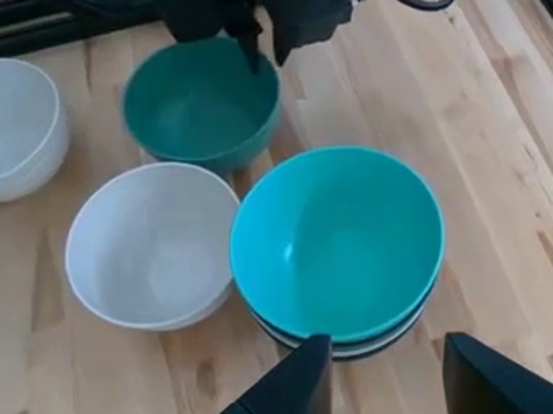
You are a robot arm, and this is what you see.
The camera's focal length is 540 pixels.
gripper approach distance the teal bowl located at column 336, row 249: 29.9 cm.
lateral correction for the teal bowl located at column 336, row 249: 1.6 cm to the left.
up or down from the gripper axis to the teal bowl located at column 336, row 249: Down.
